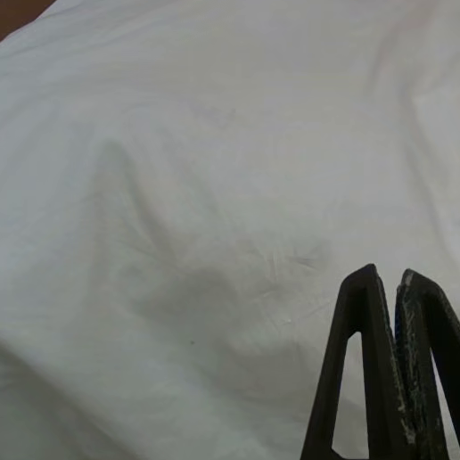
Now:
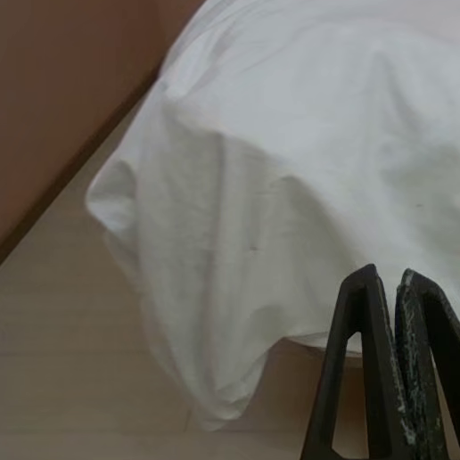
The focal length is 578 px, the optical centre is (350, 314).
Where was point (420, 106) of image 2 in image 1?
[170, 216]
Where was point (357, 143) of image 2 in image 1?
[81, 269]
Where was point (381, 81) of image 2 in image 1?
[115, 181]
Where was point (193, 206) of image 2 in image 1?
out of view
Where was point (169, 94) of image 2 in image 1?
out of view
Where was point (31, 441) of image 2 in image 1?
out of view
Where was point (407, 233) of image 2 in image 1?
[182, 376]
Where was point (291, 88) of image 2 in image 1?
out of view
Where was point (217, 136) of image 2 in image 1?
out of view
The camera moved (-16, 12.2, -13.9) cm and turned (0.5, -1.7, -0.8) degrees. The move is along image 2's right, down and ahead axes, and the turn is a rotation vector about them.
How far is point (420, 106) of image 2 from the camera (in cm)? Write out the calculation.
In image 1: (170, 216)
Lens distortion: small
Corrected for the turn = (170, 216) rotated by (-0.5, 1.7, 0.8) degrees = (190, 220)
Disparity in x = 190 - 420 = -230 px
Pixels from centre = 190 - 350 = -160 px
Depth = (focal length * move right - pixels from centre * move ahead) / disparity = (578 * (-16) - (-160) * (-13.9)) / (-230) = (-9248 - 2224) / (-230) = -11472 / (-230) = 49.9 cm
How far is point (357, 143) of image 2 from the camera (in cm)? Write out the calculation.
In image 1: (81, 269)
Lens distortion: small
Corrected for the turn = (81, 269) rotated by (-0.5, 1.7, 0.8) degrees = (102, 271)
Disparity in x = 102 - 357 = -255 px
Pixels from centre = 102 - 350 = -248 px
Depth = (focal length * move right - pixels from centre * move ahead) / disparity = (578 * (-16) - (-248) * (-13.9)) / (-255) = (-9248 - 3447.2) / (-255) = -12695.2 / (-255) = 49.8 cm
